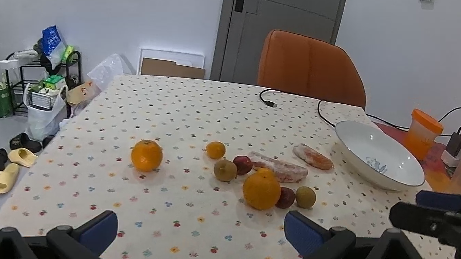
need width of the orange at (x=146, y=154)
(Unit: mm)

about 38 millimeters

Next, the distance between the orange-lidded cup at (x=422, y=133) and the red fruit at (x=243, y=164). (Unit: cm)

about 51.2 centimeters

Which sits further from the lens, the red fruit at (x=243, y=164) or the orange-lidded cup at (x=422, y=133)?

the orange-lidded cup

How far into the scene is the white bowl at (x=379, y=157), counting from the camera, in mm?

about 425 millimeters

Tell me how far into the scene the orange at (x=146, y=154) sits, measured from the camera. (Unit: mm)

about 294 millimeters

